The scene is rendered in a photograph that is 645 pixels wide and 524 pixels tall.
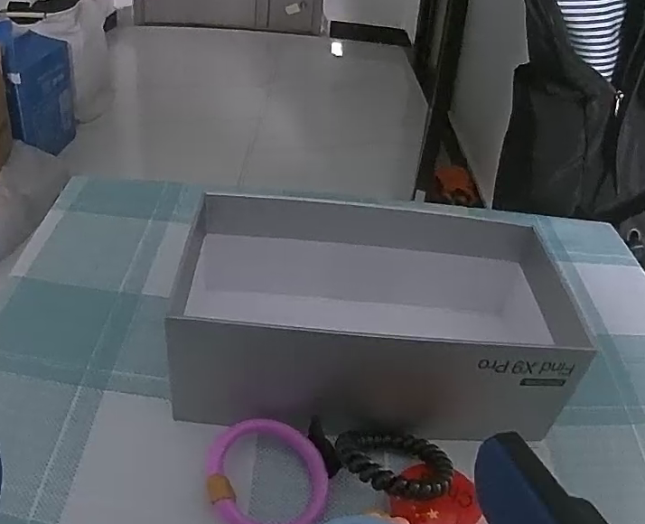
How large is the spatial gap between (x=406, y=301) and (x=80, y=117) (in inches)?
52.85

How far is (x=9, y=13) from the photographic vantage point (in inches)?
45.01

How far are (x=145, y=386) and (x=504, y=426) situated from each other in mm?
171

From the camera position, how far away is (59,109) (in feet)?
3.971

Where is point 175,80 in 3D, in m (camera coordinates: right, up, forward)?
(-0.471, 0.605, 1.731)

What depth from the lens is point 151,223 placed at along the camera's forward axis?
35.7 cm

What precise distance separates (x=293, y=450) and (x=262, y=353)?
54 mm

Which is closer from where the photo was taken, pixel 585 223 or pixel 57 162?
pixel 585 223

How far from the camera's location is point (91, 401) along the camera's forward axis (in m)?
0.237

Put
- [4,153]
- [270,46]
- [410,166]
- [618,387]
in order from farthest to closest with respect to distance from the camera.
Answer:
[270,46], [410,166], [4,153], [618,387]

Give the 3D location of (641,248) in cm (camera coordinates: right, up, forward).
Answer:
(29.8, 1.5, 45.6)

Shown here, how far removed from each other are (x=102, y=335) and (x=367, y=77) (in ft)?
6.108

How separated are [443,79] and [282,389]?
0.906 meters

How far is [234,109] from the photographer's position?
5.169 ft

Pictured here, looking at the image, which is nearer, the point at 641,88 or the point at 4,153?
the point at 641,88

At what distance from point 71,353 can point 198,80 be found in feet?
5.418

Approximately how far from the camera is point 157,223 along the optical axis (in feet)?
1.174

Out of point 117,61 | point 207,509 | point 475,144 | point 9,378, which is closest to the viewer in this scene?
point 207,509

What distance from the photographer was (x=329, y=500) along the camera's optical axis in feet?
0.712

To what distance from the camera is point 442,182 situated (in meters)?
1.188

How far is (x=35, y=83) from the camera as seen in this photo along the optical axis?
1078 mm

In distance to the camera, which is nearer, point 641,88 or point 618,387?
point 618,387

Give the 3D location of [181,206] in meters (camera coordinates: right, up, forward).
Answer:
(-0.098, 0.039, 0.377)
